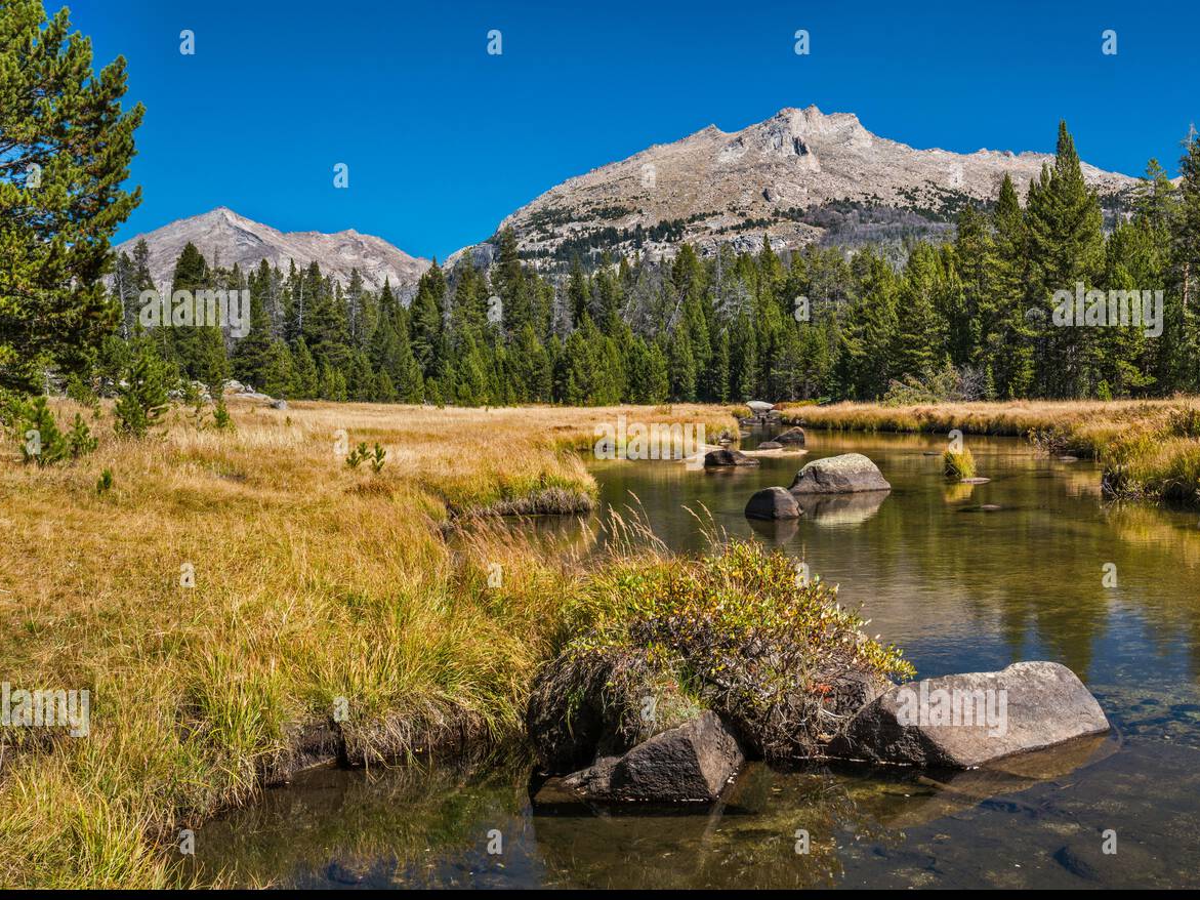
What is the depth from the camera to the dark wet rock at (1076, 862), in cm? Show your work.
Opposite edges: (1062, 846), (1095, 881)
Physical span parallel to the image plane ~ 36.1 cm
Span in pixels = sqrt((1095 - 1062)**2 + (881 - 846)**2) = 48 px
Focal length ~ 870 px
Distance = focal length * physical span / span in pixels = 870 * 36.1 / 48 = 654.3 cm
